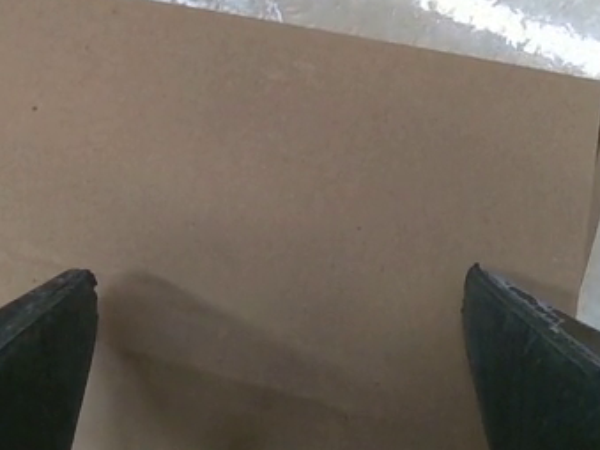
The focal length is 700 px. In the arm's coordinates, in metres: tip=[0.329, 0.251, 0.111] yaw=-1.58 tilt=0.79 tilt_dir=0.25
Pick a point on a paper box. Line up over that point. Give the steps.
Paper box: at (278, 195)
Going straight down, the gripper lands at: (285, 272)
Gap right in the image: about -0.003 m
Gap up in the image: about 0.017 m
Image right, in the arm's axes = (cos(yaw), sin(yaw)) = (cos(-1.58), sin(-1.58)) = (-0.009, -1.000)
Image up, in the arm's axes = (-sin(yaw), cos(yaw)) = (1.000, -0.009)
Move = gap right * image right + gap up * image up = -0.003 * (-0.009, -1.000) + 0.017 * (1.000, -0.009) = (0.017, 0.003) m
Target = tip + move = (0.329, 0.251) + (0.017, 0.003) = (0.346, 0.254) m
Length of the move = sqrt(0.017^2 + 0.003^2) = 0.017 m
Lined up to begin with (within 0.02 m)? 0.017 < 0.02, so yes
